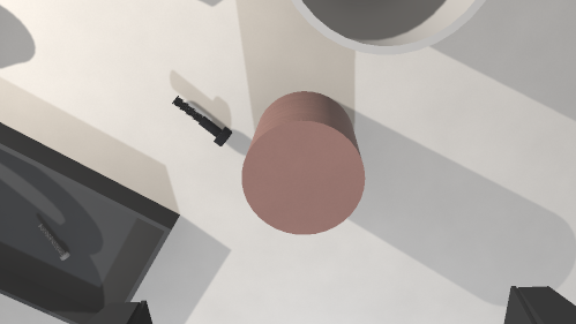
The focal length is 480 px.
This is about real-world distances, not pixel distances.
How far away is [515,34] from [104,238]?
0.906ft

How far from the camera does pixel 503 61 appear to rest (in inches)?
10.55

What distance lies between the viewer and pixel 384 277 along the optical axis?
1.053 feet

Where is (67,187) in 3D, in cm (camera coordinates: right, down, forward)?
(-13.4, 1.6, 30.5)

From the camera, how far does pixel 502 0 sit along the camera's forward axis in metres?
0.257

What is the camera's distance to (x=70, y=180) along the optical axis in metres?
0.284

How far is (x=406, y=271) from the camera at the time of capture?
0.319m

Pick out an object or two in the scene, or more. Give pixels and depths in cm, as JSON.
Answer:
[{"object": "tray", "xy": [30, 198], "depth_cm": 30.9}, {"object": "cylinder", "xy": [304, 165], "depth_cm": 22.8}, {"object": "bolt", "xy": [204, 122], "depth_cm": 28.0}]

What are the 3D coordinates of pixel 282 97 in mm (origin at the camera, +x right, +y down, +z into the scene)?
(-3, -37, 279)

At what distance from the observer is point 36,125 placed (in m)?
0.295

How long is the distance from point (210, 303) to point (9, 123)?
167 mm

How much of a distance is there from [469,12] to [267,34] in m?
0.131

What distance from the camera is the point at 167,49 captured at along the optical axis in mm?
275

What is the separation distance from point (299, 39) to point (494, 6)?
10.7 centimetres

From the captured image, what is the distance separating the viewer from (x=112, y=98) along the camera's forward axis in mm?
287
